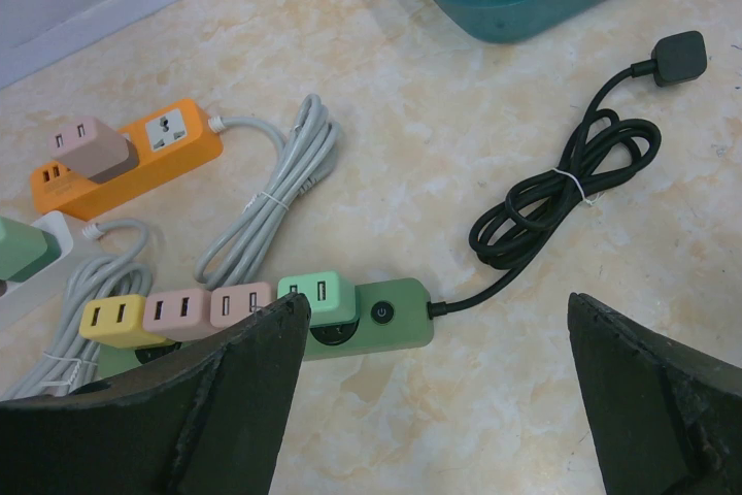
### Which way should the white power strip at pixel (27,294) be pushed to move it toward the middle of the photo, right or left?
Right.

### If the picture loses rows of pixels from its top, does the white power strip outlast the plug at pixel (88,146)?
Yes.

